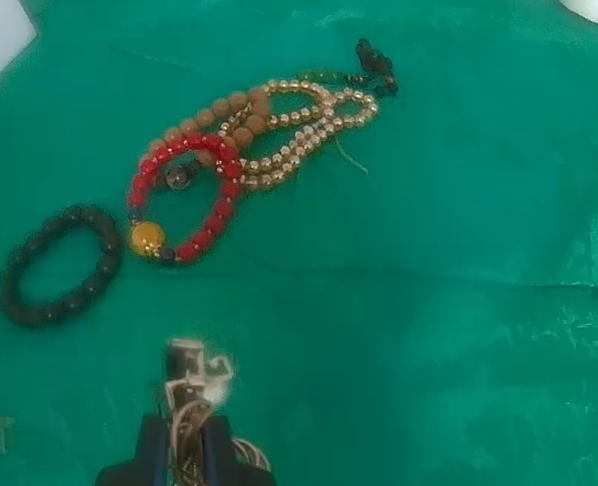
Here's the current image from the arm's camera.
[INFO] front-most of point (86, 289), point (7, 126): point (86, 289)
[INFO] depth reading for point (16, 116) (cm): 30
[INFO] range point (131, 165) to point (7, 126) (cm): 14
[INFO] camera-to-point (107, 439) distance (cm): 17
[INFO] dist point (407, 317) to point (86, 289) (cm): 16
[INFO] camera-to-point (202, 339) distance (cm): 20
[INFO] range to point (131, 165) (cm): 26
